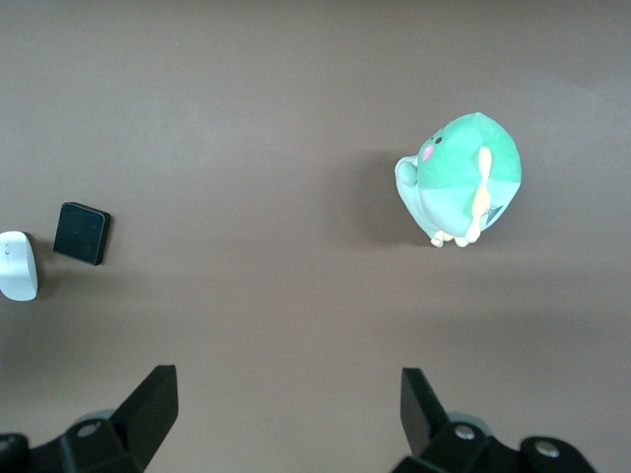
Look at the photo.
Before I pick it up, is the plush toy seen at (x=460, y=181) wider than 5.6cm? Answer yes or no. Yes
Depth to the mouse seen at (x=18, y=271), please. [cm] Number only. 59.2
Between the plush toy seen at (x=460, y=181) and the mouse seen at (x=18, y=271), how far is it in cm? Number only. 65.7
